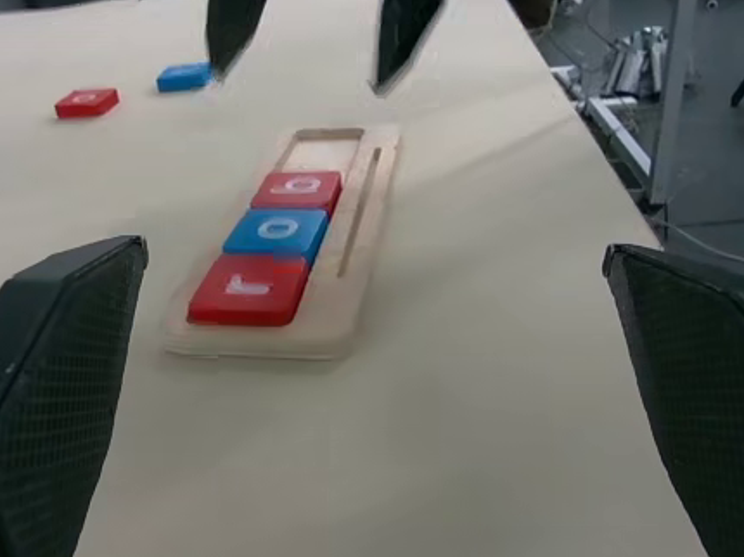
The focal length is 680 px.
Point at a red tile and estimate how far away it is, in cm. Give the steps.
Location: (250, 291)
Edge pixels: (197, 289), (301, 293)
Apparent size = sqrt((301 - 197)**2 + (293 - 289)**2) = 104 px
Real size ~ 3.2 cm
Depth = focal length * real size / apparent size = 680 * 3.2 / 104 = 20.9 cm
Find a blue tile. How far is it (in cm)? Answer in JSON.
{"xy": [284, 234], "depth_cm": 22.7}
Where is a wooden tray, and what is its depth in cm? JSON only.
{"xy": [357, 153], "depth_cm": 29.5}
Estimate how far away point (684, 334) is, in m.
0.080
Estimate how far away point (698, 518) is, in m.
0.078
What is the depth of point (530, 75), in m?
0.397
